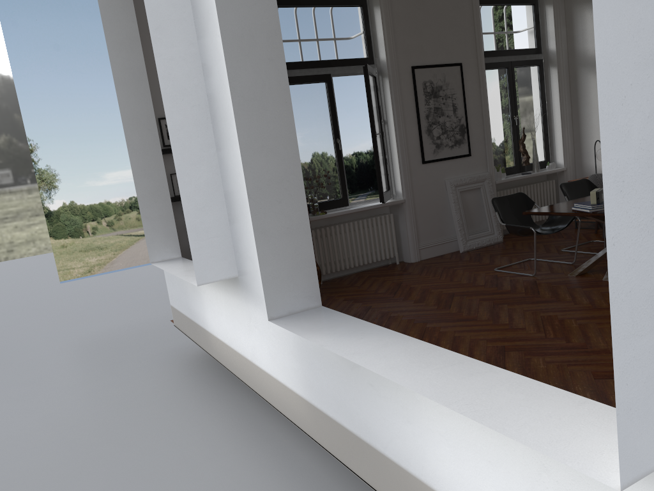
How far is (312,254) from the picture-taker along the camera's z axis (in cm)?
283

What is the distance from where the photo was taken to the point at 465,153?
8253mm

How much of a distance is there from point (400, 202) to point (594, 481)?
20.9 ft

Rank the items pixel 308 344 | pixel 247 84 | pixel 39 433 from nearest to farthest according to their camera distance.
pixel 247 84 < pixel 308 344 < pixel 39 433

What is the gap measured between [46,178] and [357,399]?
303 inches

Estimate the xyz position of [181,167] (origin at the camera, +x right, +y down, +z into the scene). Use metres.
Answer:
(-0.96, -0.60, 3.75)

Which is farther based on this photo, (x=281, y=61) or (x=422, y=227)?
(x=422, y=227)

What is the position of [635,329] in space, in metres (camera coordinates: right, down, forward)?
(0.60, 0.14, 1.10)

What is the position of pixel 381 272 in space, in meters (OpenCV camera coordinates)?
(0.74, 0.19, 7.67)

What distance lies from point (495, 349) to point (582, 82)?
6417 millimetres

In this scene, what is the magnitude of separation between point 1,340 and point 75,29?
4908 mm

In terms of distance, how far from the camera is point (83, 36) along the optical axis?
8789 millimetres

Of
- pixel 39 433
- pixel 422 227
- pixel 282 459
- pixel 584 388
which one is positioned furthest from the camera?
pixel 422 227

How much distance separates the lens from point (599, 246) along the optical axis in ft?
23.9

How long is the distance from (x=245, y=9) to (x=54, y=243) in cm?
744

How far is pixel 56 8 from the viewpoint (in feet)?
28.2

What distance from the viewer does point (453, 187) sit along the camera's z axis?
8.13 metres

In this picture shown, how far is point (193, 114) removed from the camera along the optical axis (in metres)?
3.76

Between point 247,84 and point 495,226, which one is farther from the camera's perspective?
point 495,226

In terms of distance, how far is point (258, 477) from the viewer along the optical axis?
3.78 meters

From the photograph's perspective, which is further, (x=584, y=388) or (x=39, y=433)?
(x=39, y=433)

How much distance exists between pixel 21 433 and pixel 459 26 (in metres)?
7.31

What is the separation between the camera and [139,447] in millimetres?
4461
